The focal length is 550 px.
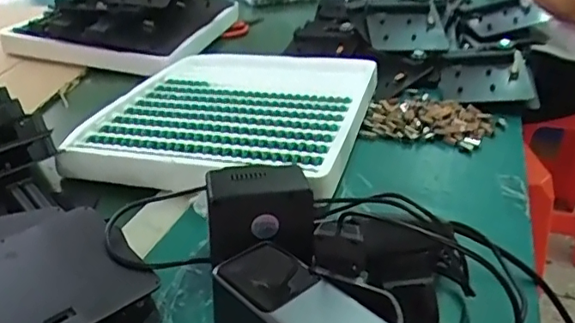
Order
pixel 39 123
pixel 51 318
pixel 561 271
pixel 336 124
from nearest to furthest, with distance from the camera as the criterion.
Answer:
pixel 51 318
pixel 39 123
pixel 336 124
pixel 561 271

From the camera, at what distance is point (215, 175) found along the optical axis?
41.3cm

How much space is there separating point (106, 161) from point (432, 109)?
1.284 feet

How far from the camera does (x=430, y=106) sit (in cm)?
68.8

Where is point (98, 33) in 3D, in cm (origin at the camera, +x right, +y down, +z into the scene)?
(-27.9, -18.8, 80.5)

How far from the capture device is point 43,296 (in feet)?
1.190

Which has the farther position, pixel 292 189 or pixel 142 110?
pixel 142 110

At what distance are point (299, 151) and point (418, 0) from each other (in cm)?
53.0

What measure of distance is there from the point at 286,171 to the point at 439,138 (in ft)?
0.936

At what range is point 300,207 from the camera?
402 mm

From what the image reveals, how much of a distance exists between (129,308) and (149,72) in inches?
19.08

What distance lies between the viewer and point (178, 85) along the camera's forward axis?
72.0 centimetres

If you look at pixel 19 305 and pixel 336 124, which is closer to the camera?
pixel 19 305

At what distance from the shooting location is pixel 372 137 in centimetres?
64.8

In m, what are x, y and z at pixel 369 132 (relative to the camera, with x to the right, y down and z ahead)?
(0.098, -0.034, 0.655)

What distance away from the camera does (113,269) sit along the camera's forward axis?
15.17 inches

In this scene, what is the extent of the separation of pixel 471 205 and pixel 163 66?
1.534ft

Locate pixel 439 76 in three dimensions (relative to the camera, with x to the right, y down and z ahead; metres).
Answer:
(0.223, -0.124, 0.801)

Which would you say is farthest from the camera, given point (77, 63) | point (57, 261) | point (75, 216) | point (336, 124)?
point (77, 63)

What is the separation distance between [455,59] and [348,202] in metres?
0.504

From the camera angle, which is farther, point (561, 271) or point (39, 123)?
point (561, 271)

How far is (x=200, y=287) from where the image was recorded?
1.350 feet

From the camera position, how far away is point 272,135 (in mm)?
573
